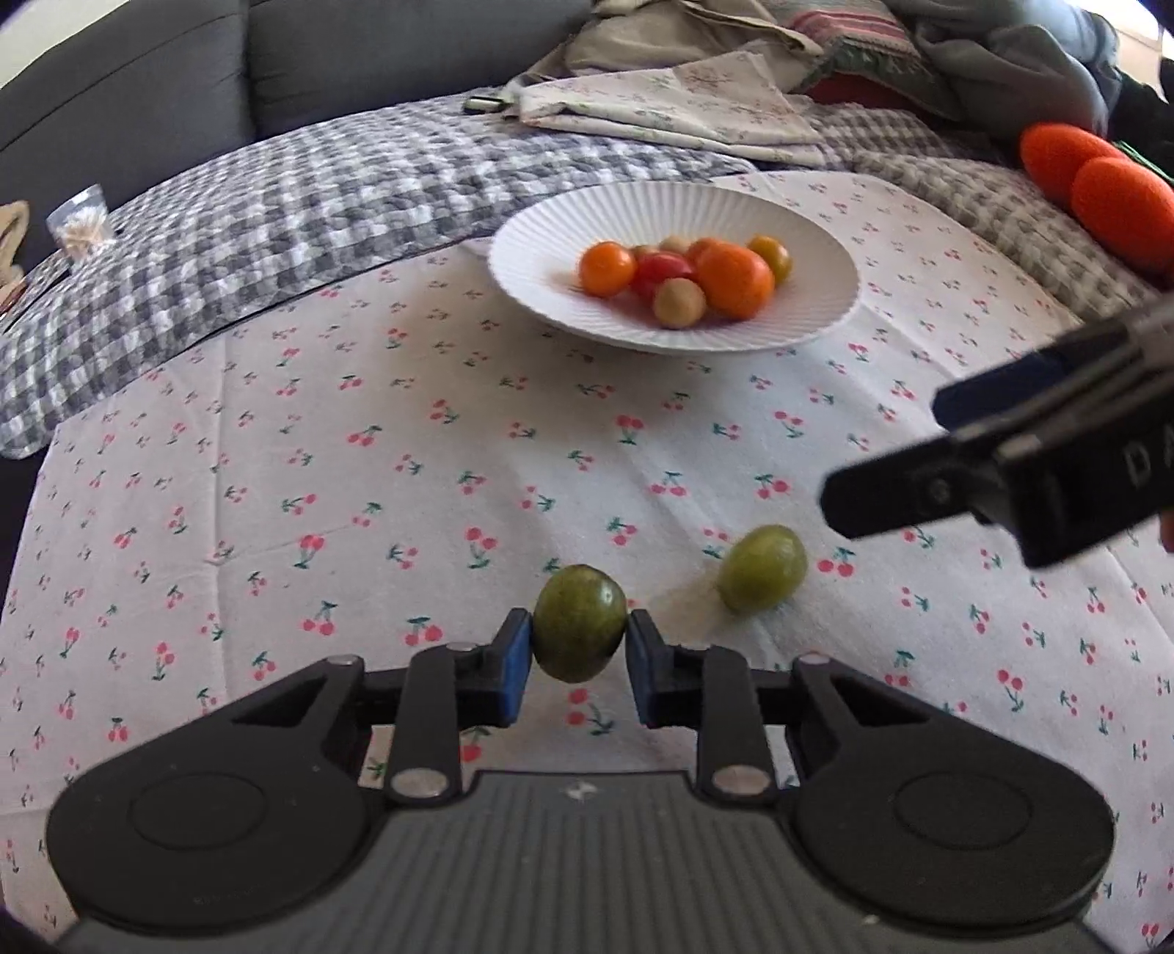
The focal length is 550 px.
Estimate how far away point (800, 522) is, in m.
0.213
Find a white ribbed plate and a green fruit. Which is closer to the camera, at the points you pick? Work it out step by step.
White ribbed plate: at (536, 249), depth ≈ 30.8 cm
Green fruit: at (580, 610), depth ≈ 14.2 cm
Comparison: 14.2 < 30.8
Answer: green fruit
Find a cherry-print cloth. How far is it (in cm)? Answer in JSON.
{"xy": [373, 468], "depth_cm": 24.5}
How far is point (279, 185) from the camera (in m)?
0.362
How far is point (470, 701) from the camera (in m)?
0.100
